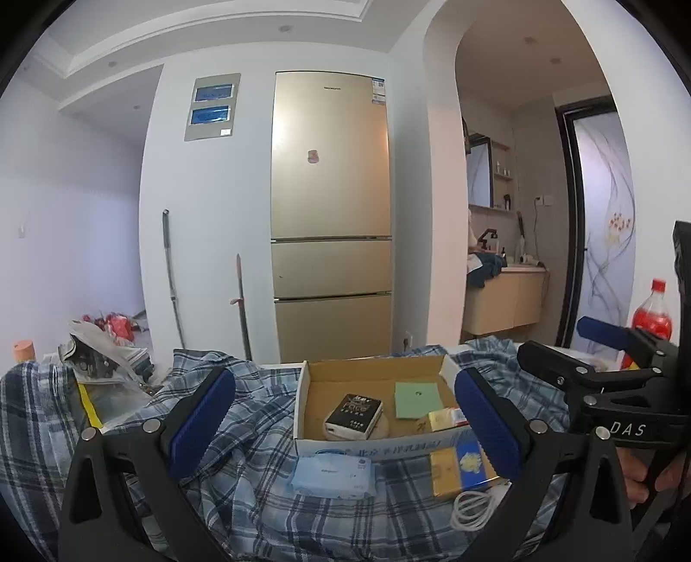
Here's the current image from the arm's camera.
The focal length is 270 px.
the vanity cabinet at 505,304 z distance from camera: 1.464 metres.
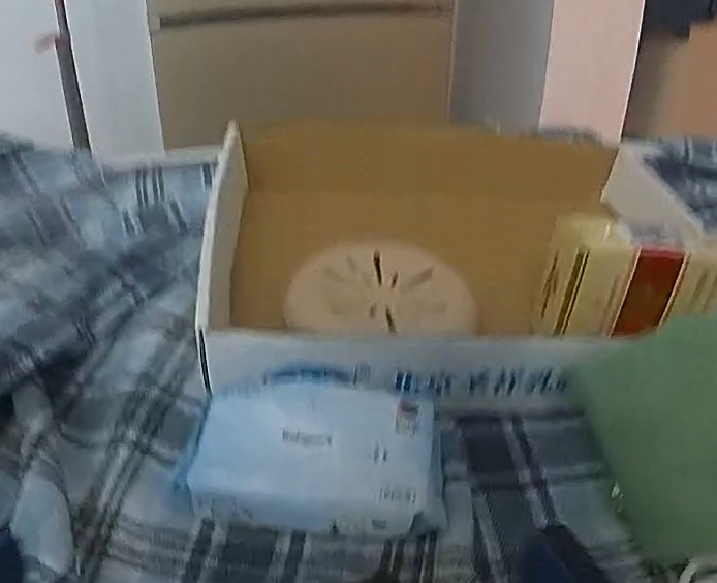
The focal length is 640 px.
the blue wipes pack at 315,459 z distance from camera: 0.182 metres.
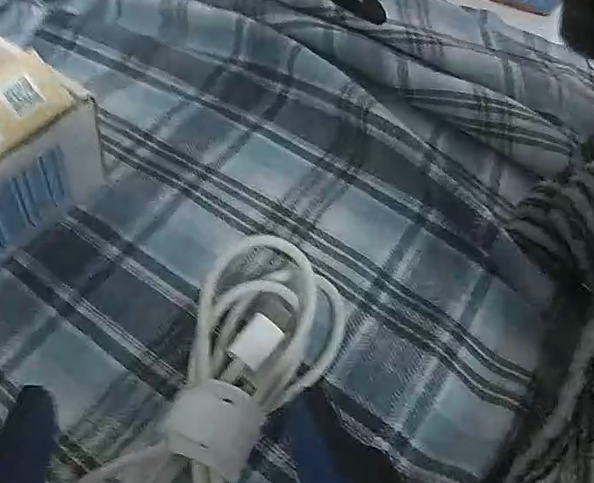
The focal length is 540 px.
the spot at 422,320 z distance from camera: 0.169 metres.
